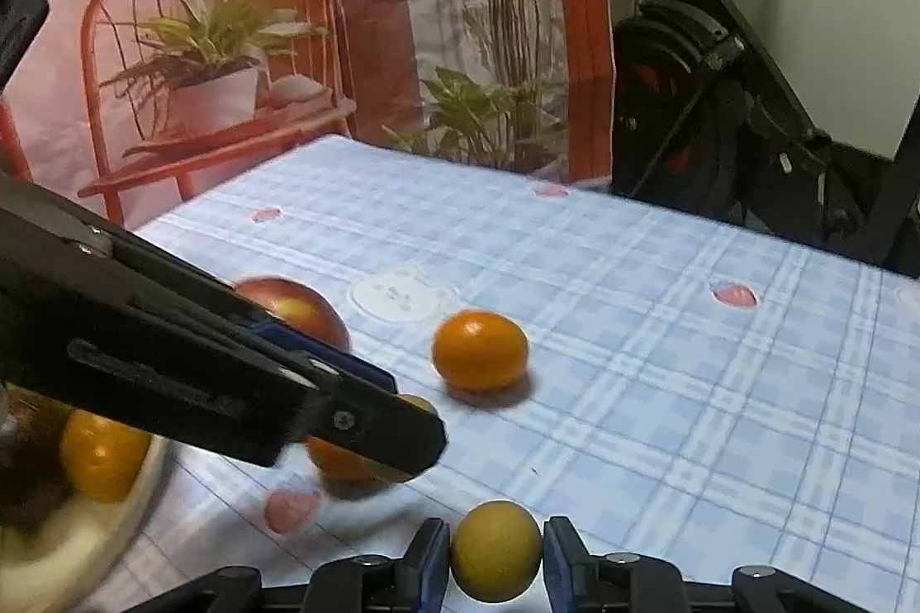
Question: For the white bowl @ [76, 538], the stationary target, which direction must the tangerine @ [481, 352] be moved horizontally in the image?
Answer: left

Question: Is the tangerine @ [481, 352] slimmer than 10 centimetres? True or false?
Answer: True.

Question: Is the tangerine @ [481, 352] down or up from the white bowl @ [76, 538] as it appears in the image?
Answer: up

